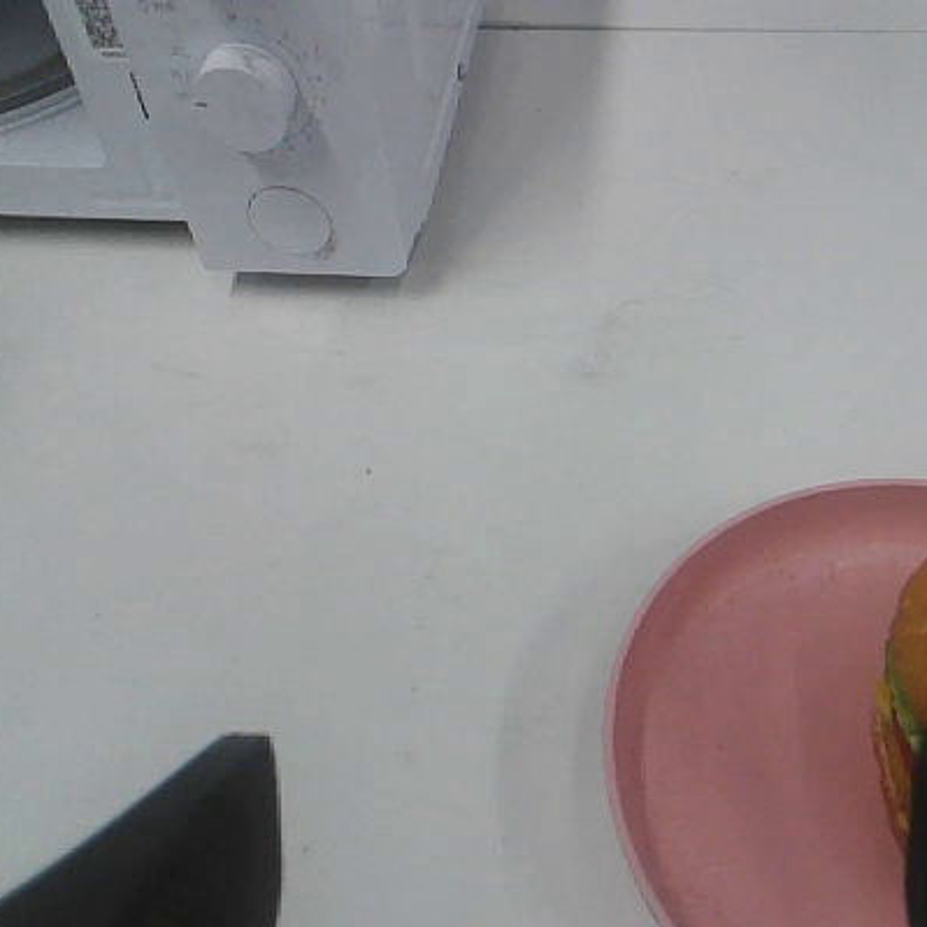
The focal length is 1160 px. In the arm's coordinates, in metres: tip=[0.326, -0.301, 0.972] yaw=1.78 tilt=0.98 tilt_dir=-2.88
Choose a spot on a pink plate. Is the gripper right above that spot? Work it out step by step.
Pink plate: at (749, 770)
Spot straight below the gripper: below the image
Gap right in the image: about 0.034 m
Gap up in the image: about 0.103 m
Image right, in the arm's axes = (cos(yaw), sin(yaw)) = (cos(1.78), sin(1.78)) = (-0.208, 0.978)
Image up, in the arm's axes = (-sin(yaw), cos(yaw)) = (-0.978, -0.208)
Move = gap right * image right + gap up * image up = 0.034 * (-0.208, 0.978) + 0.103 * (-0.978, -0.208) = (-0.108, 0.012) m
Target = tip + move = (0.326, -0.301) + (-0.108, 0.012) = (0.218, -0.289) m
Distance to move = sqrt((-0.108)^2 + 0.012^2) = 0.109 m
Lined up (within 0.02 m)? 0.109 >= 0.02, so no
